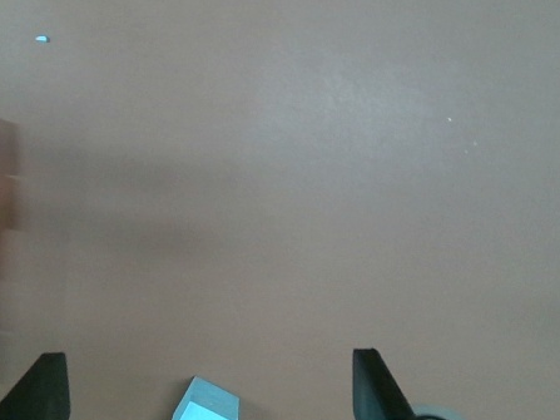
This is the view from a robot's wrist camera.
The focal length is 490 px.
Question: Find the distance between the spot at (82, 153) and the camera.
(A) 106.5 centimetres (B) 55.2 centimetres (C) 28.6 centimetres
Answer: B

Question: I want to know how far the spot at (328, 67) is from the camera.
(A) 35.3 centimetres (B) 55.4 centimetres (C) 86.8 centimetres
Answer: B

Question: How far would I have to move to get from the spot at (295, 83) to the spot at (328, 67) in a straight line?
(A) 4.3 centimetres (B) 1.7 centimetres (C) 6.9 centimetres (D) 2.7 centimetres
Answer: A

Question: What's the camera's distance to the spot at (193, 294)?
(A) 58.6 centimetres (B) 146.5 centimetres (C) 92.6 centimetres (D) 231.8 centimetres
Answer: A

Question: please estimate depth for the spot at (295, 83)
(A) 55.4 centimetres (B) 29.2 centimetres
Answer: A

